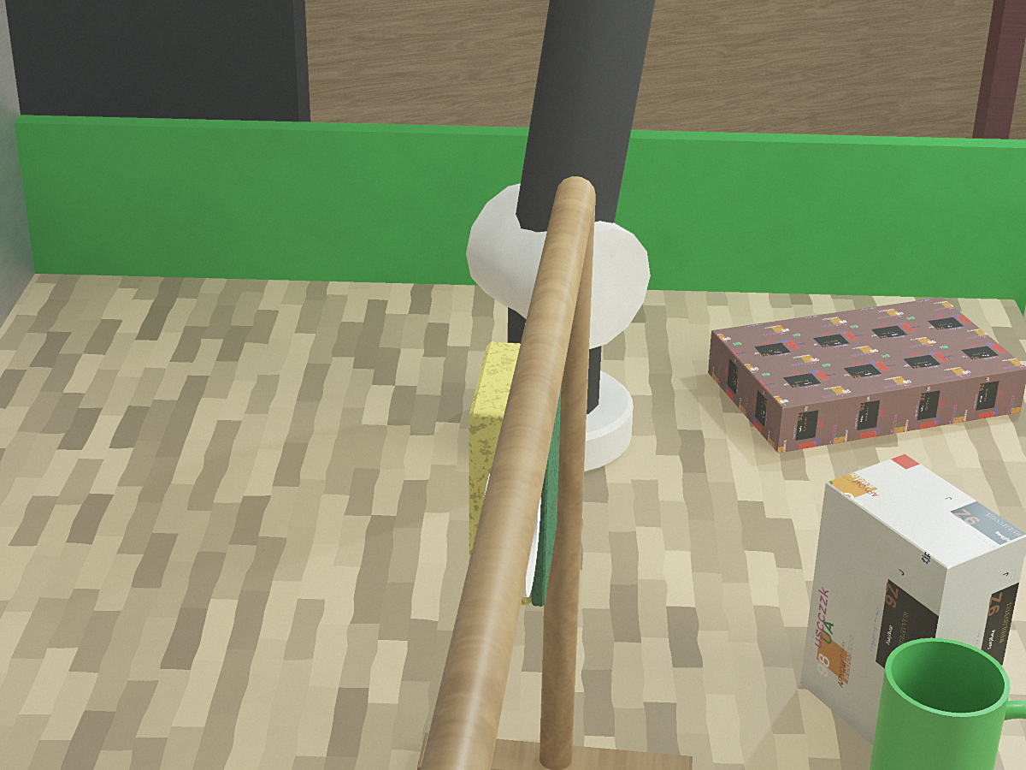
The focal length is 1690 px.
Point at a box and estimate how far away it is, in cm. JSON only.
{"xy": [864, 373], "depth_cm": 134.4}
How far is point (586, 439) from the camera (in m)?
1.270
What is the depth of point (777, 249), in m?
1.538
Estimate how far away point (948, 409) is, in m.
1.349
